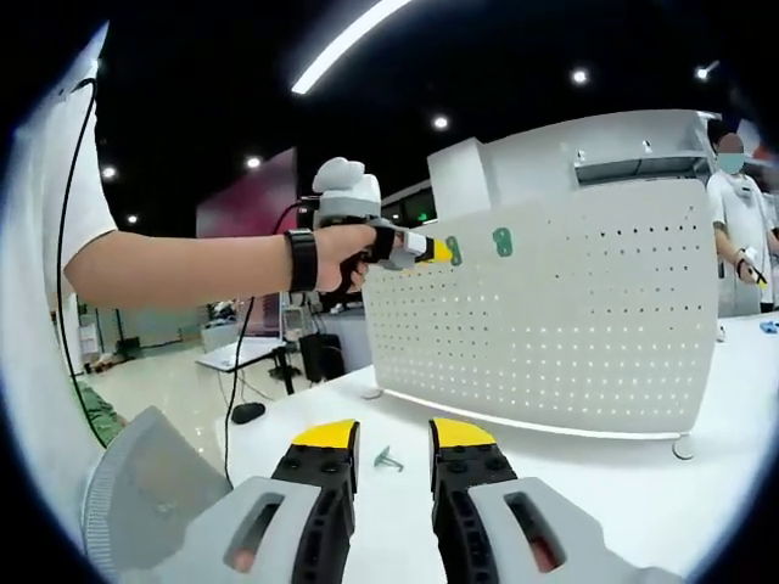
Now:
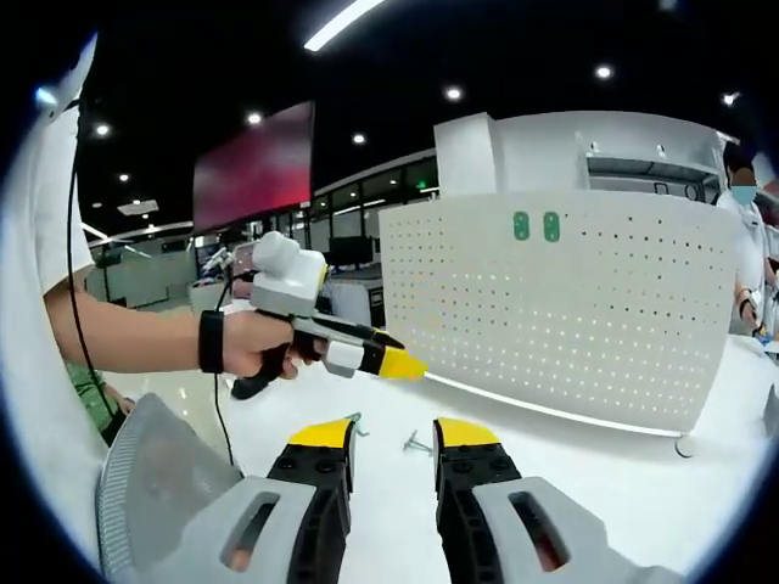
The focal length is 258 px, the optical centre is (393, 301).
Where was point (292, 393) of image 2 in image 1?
[290, 418]
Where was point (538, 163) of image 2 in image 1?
[530, 181]
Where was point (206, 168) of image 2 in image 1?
[207, 213]
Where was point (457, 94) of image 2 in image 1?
[444, 122]
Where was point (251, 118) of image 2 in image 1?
[250, 162]
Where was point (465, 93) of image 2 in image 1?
[452, 120]
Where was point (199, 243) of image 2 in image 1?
hidden
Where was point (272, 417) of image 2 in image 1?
[268, 440]
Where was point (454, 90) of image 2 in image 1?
[441, 119]
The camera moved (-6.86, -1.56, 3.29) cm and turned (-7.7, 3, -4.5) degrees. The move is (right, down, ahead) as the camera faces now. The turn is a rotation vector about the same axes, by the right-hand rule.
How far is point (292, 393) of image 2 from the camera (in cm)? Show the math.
In image 1: (290, 418)
Lens distortion: too large to triangulate
Depth ≈ 49.7 cm
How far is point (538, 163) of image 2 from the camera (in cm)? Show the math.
In image 1: (530, 181)
Lens distortion: too large to triangulate
Depth ≈ 216.6 cm
